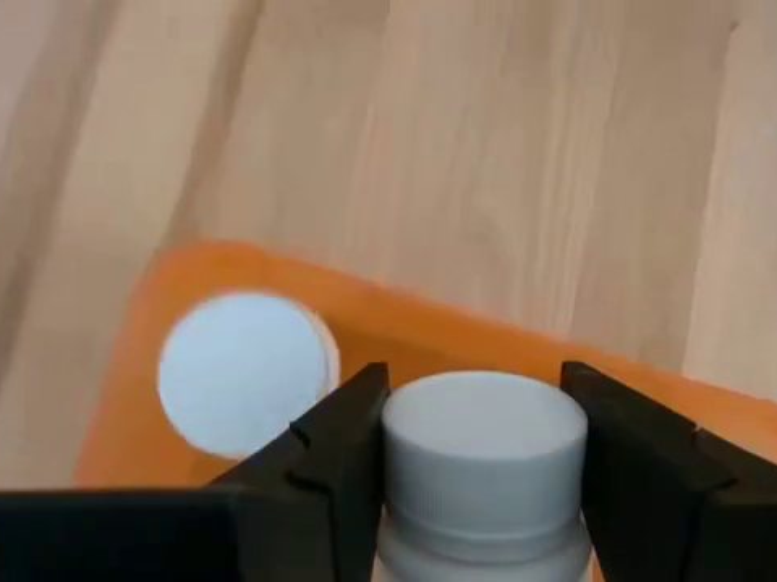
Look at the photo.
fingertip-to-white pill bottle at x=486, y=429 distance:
3 cm
